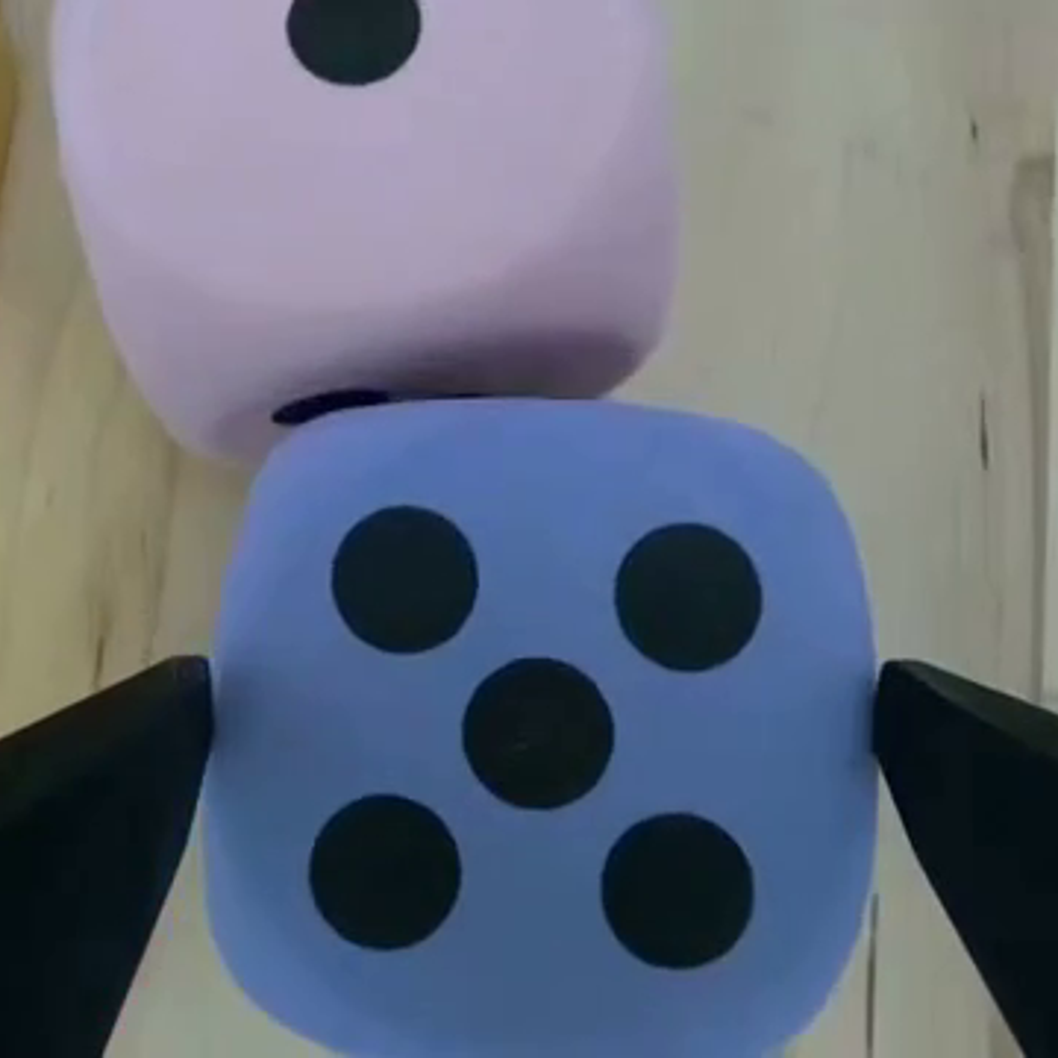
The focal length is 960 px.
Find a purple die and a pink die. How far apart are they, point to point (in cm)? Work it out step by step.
Purple die: pixel (542, 739), depth ~ 10.7 cm
Pink die: pixel (354, 177), depth ~ 11.7 cm
Difference across the image ~ 7.0 cm
Depth difference = 11.7 - 10.7 = 1.0 cm
Total distance = sqrt(difference across the image**2 + depth difference**2) = sqrt(7.0**2 + 1.0**2) = 7.1 cm
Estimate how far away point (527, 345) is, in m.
0.124
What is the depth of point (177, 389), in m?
0.127
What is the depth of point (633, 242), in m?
0.123
